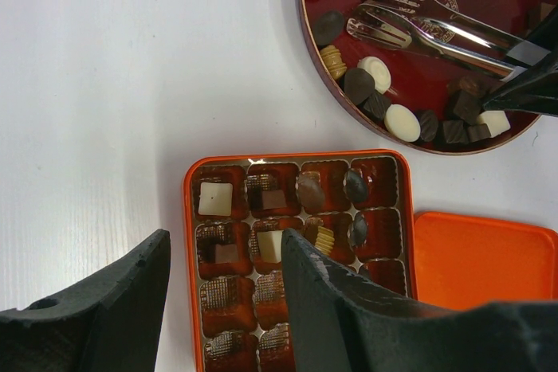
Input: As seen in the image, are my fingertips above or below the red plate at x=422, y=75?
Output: Below
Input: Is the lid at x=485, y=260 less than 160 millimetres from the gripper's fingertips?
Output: No
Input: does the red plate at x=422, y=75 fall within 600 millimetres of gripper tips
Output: Yes
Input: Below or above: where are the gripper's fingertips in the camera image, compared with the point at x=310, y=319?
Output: Above
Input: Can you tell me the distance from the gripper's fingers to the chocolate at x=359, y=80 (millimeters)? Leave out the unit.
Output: 237
